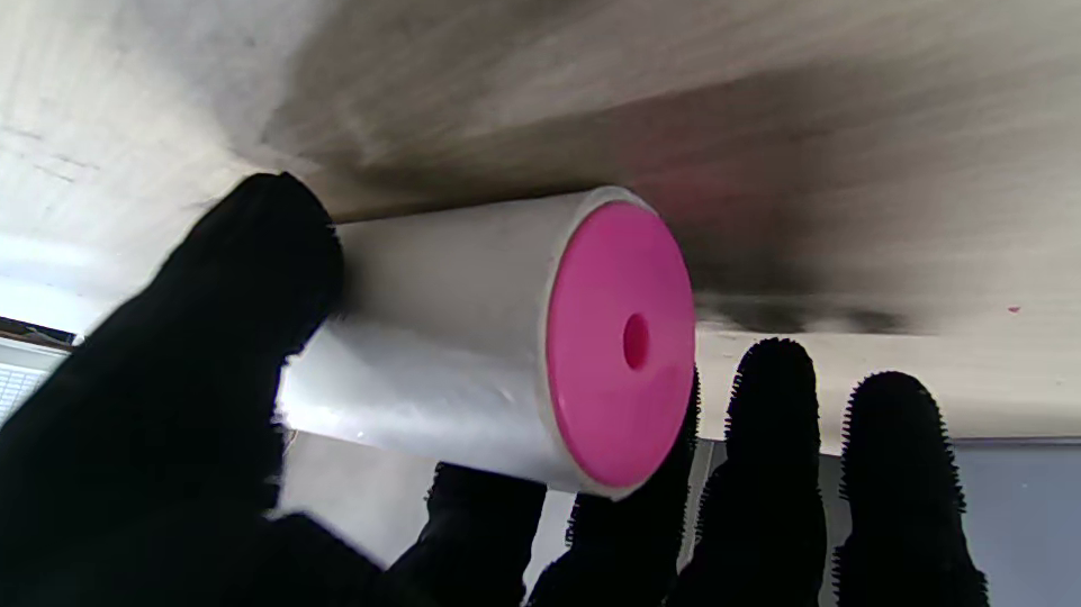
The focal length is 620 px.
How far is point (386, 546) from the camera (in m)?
0.851
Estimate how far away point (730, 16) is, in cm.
5.7
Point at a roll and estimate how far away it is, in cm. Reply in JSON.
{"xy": [502, 360], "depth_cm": 7.6}
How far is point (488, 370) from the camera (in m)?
0.078
